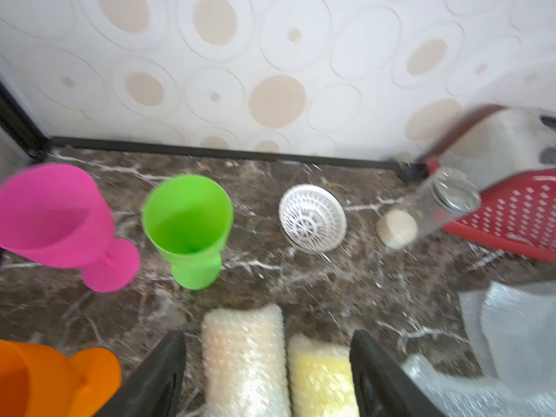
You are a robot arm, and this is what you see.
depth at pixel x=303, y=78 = 40.7 cm.
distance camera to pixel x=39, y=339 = 29.0 cm.
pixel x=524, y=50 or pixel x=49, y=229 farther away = Pixel x=524, y=50.
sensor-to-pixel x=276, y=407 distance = 25.8 cm.
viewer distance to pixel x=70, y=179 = 23.6 cm.
